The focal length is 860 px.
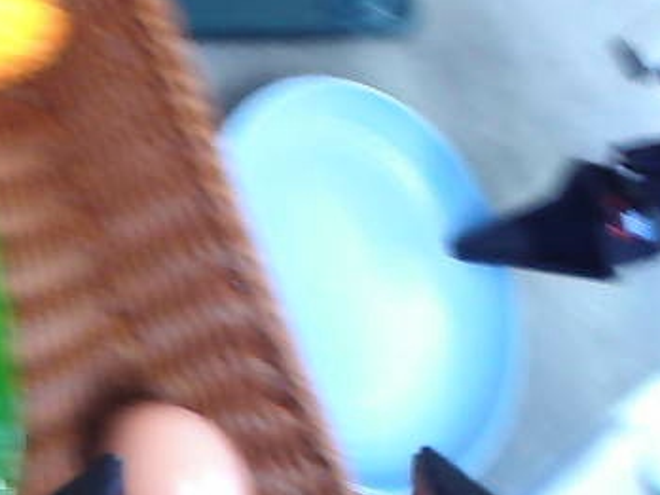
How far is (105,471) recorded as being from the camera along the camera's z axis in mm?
115

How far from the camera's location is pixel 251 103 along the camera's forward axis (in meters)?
0.420

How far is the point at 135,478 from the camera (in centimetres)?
27.1

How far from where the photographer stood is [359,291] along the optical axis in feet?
1.415

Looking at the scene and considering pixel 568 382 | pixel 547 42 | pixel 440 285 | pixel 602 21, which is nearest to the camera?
pixel 440 285

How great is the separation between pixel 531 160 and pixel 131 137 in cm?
35.8

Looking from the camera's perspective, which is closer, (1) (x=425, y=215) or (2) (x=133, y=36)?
(2) (x=133, y=36)

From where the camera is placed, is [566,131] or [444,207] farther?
[566,131]

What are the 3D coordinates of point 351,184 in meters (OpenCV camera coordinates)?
(0.011, -0.033, 0.453)

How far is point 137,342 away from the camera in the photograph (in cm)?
31.0

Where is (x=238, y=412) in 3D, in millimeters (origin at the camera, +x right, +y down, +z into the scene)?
(-33, 59, 303)

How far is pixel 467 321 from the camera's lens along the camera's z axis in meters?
0.480

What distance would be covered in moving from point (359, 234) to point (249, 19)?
0.121 meters

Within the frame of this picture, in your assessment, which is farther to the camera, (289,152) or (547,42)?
(547,42)

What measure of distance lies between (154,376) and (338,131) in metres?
0.193

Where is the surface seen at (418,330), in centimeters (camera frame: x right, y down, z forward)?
(4.6, 4.4, 45.4)

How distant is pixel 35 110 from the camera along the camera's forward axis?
1.039 ft

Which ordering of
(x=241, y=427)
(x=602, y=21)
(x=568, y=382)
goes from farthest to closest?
(x=602, y=21), (x=568, y=382), (x=241, y=427)

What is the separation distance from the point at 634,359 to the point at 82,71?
0.446m

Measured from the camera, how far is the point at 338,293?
419 mm

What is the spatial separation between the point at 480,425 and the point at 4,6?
300mm

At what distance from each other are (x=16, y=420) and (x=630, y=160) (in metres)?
0.324

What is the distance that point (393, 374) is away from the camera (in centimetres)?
42.9
